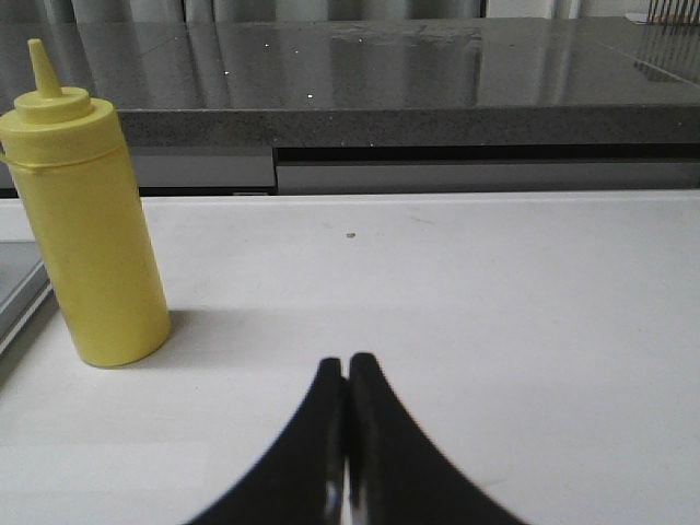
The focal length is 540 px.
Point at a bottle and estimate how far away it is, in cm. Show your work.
Pixel: (85, 220)
Edges: (30, 39), (127, 364)
Size in pixels = √((127 − 30)² + (364 − 39)²) = 339 px
Physical size ≈ 20.1 cm
Distance from the camera = focal length × physical size ÷ size in pixels = 540 × 20.1 ÷ 339 = 32.0 cm
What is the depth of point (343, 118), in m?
0.537
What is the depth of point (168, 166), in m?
0.585
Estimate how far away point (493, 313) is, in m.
0.402
